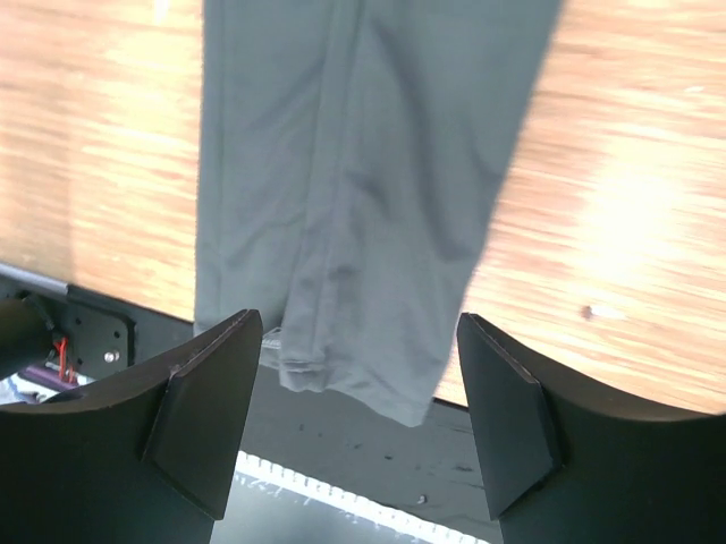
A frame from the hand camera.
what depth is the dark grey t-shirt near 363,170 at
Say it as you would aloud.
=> two hundred eighty-five millimetres
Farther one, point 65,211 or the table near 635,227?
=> point 65,211
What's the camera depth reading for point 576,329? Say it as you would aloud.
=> two hundred seventy-nine millimetres
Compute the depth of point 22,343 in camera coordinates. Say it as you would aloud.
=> three hundred fifty-one millimetres
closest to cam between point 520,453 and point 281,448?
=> point 520,453
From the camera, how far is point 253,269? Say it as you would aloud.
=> three hundred twenty-nine millimetres
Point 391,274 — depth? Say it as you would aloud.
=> three hundred one millimetres
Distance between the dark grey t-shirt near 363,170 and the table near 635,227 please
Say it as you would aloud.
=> one hundred sixty-four millimetres
